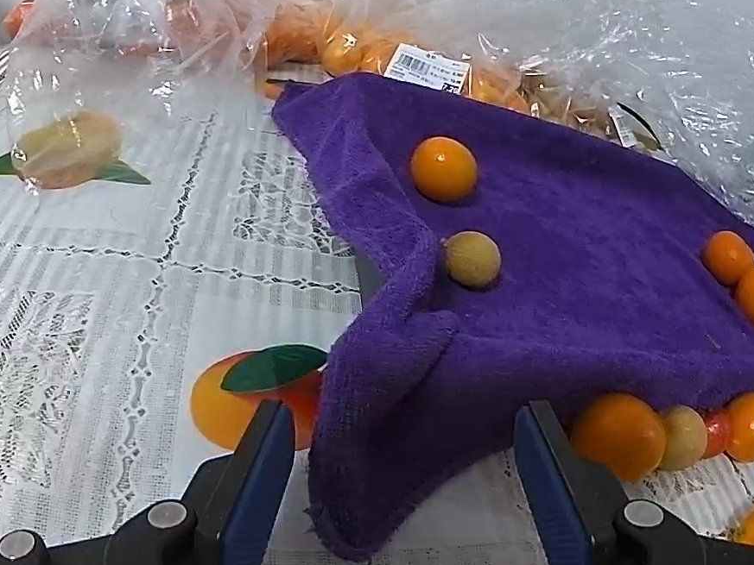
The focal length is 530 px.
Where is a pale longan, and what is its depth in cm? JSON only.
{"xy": [472, 261], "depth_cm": 21.7}
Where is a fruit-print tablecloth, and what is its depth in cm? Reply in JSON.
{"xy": [25, 352], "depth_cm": 13.8}
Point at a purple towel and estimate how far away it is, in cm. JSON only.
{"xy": [586, 266], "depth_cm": 27.7}
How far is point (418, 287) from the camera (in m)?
0.15
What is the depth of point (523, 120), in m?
0.33
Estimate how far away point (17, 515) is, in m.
0.10
